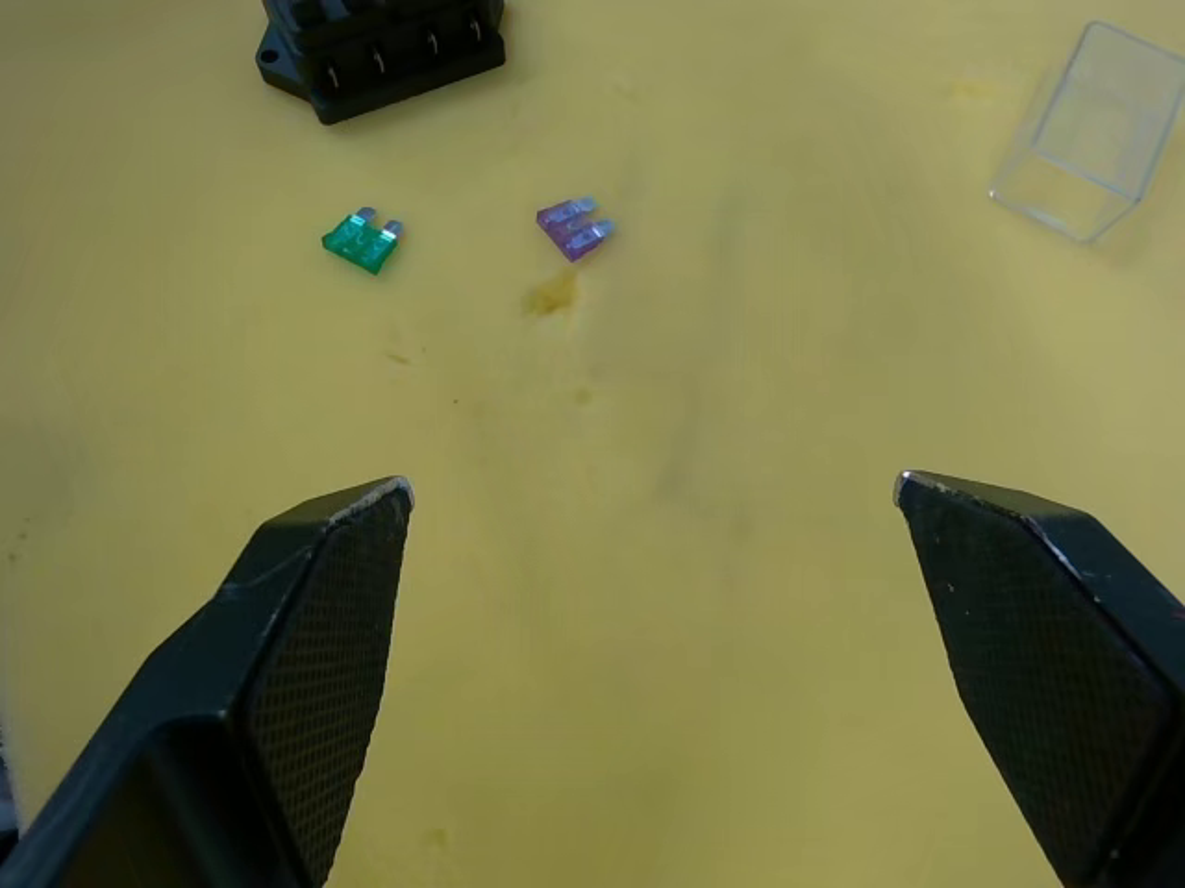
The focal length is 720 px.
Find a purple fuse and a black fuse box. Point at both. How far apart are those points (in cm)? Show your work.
Purple fuse: pixel (569, 226), depth ≈ 21.4 cm
Black fuse box: pixel (352, 56), depth ≈ 20.9 cm
Gap across the image ≈ 8.0 cm
Depth gap = 21.4 − 20.9 = 0.5 cm
Straight-line distance = √(gap across the image² + depth gap²) = √(8.0² + 0.5²) = 8.0 cm
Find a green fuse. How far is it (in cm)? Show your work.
Location: (356, 239)
Opposite edges: (340, 224), (393, 251)
Size in the image = √((393 − 340)² + (251 − 224)²) = 59 px
Real size ≈ 1.7 cm
Distance = focal length × real size / size in the image = 720 × 1.7 / 59 = 20.7 cm
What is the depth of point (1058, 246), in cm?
23.0
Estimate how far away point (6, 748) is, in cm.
16.0
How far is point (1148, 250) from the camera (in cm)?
23.1
